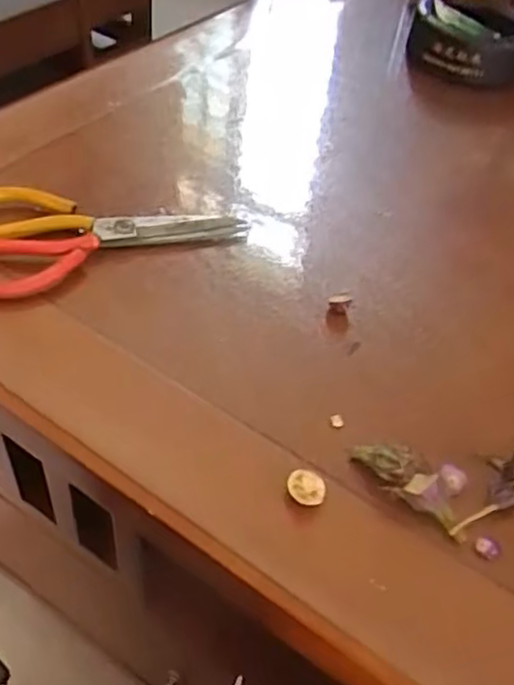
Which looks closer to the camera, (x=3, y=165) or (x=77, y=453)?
(x=77, y=453)

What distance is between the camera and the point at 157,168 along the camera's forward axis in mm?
569

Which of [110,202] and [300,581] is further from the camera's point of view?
[110,202]

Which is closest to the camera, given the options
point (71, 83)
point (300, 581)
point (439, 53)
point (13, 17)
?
point (300, 581)

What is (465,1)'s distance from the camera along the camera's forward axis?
2.648 feet

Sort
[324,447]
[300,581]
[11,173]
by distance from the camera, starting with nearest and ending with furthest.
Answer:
1. [300,581]
2. [324,447]
3. [11,173]

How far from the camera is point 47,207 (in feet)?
1.672

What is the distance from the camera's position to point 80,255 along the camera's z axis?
47.1 cm

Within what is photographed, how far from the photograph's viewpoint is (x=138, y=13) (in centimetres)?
172.4

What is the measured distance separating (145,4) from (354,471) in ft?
5.420

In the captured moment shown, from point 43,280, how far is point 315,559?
0.249 m

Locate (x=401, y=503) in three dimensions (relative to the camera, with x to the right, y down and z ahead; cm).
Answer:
(8.1, 9.0, 37.7)

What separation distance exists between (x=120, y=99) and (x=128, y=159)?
0.118m

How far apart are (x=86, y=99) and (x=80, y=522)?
15.40 inches

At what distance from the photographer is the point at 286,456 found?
0.386 metres

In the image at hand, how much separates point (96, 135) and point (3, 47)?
0.932 meters

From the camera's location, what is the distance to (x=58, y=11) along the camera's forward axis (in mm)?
1394

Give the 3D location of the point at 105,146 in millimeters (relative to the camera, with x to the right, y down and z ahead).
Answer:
(-129, -167, 587)

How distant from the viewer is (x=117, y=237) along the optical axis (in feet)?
1.638

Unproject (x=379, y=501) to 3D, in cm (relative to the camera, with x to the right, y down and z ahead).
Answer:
(6.8, 8.9, 37.8)

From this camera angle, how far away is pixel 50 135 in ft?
1.950

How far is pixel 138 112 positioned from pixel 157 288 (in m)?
0.254

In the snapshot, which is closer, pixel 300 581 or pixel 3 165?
pixel 300 581
